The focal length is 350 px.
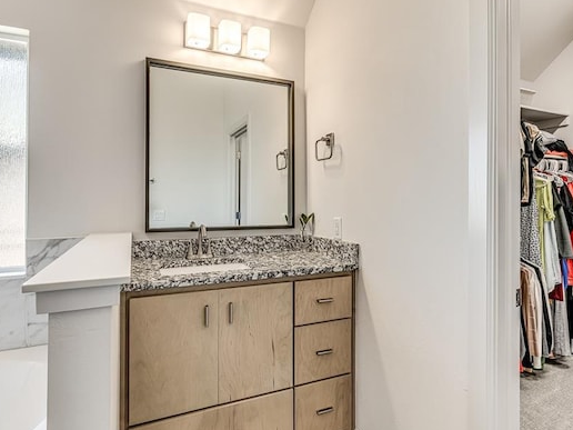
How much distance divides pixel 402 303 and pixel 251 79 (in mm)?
1560

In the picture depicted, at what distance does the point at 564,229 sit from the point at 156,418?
9.28 feet

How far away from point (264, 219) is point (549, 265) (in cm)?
196

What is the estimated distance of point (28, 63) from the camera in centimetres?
169

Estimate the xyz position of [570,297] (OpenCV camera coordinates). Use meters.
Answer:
(2.17, 0.63, 2.75)

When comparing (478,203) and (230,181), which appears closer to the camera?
(478,203)

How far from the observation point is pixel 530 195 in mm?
2205

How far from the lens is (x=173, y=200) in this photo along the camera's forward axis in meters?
1.99

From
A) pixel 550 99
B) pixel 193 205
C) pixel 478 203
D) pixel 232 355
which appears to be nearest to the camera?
pixel 478 203

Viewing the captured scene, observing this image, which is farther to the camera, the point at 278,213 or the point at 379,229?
the point at 278,213

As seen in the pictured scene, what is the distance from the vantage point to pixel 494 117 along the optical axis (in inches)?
44.5

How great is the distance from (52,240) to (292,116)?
1553 millimetres

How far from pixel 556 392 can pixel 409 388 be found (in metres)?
1.46

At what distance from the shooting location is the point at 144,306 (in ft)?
4.52

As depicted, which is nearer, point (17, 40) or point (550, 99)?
point (17, 40)

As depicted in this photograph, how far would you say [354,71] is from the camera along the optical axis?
1.79 m

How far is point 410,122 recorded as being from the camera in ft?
4.74

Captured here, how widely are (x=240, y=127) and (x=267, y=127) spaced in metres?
0.18

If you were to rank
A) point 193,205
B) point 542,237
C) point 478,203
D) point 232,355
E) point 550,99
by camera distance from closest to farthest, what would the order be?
point 478,203, point 232,355, point 193,205, point 542,237, point 550,99

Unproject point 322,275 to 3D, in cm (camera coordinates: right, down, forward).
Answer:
(18, 29, 174)

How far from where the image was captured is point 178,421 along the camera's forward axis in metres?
1.45

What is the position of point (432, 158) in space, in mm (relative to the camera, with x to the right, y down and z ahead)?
(561, -220, 1348)

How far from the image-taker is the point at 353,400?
1.82 meters
